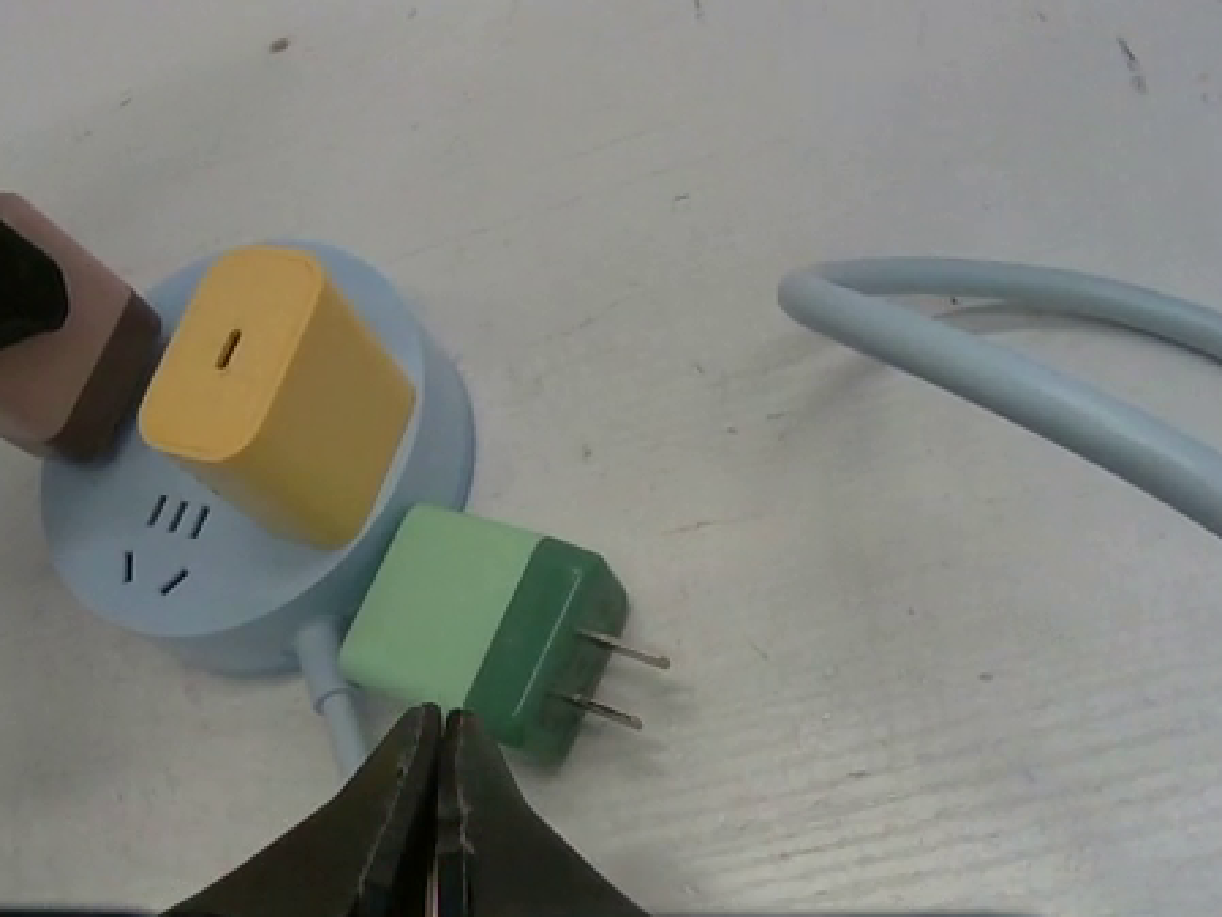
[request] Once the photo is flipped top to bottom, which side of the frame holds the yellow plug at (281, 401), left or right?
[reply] left
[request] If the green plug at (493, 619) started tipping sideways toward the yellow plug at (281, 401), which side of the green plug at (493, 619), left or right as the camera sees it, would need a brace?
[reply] left
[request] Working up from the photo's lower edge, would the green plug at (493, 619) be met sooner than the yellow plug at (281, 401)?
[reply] yes
